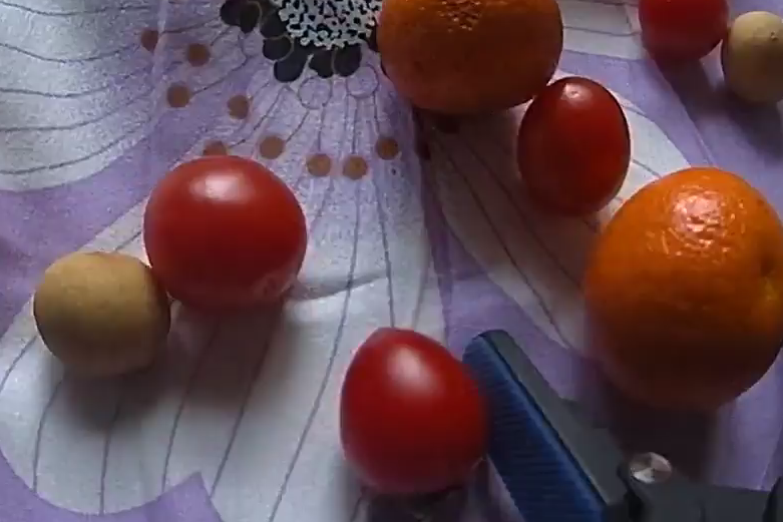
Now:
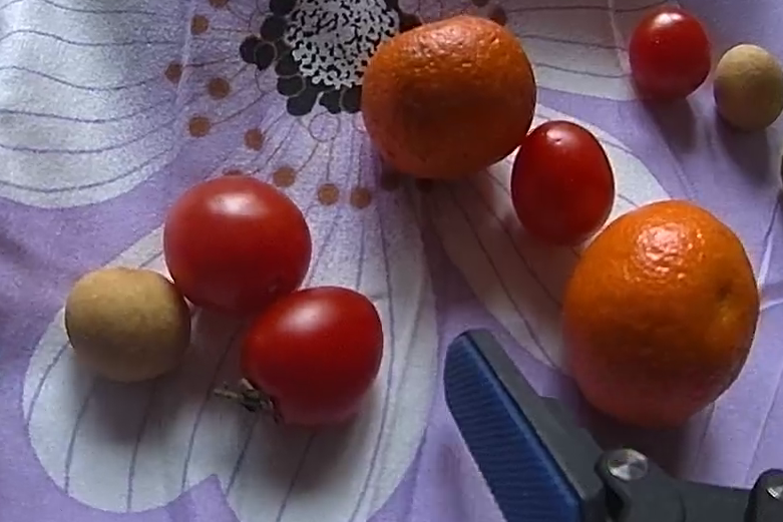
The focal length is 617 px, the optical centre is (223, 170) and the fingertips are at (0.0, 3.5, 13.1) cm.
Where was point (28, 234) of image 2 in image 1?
out of view
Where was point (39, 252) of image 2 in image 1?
[7, 239]
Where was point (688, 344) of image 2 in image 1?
[736, 324]
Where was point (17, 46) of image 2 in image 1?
out of view
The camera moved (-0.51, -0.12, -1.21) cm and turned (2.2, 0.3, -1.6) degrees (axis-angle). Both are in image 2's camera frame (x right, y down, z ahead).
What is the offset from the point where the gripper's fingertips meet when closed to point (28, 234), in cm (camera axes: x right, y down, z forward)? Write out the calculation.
Match in image 1: out of view, so can't triangulate
Estimated depth ≈ 13.6 cm
Right of the camera ≈ -4.5 cm
Down from the camera ≈ 1.5 cm
Offset = (right, down, depth) - fingertips = (-4.5, 1.5, 13.6) - (0.0, 3.5, 13.1) = (-4.5, -2.0, 0.5) cm
Would the fingertips close on that exact spot? maybe
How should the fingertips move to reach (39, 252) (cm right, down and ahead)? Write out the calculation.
Match in image 1: (7, 239)
Lens distortion: too large to triangulate
Estimated depth ≈ 13.6 cm
Right of the camera ≈ -4.2 cm
Down from the camera ≈ 1.9 cm
Offset = (right, down, depth) - fingertips = (-4.2, 1.9, 13.6) - (0.0, 3.5, 13.1) = (-4.2, -1.6, 0.5) cm
Would the fingertips close on that exact spot? maybe
